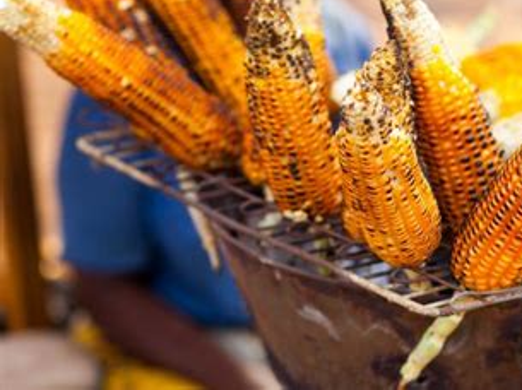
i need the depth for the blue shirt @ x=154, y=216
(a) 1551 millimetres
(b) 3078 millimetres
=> (a) 1551 millimetres
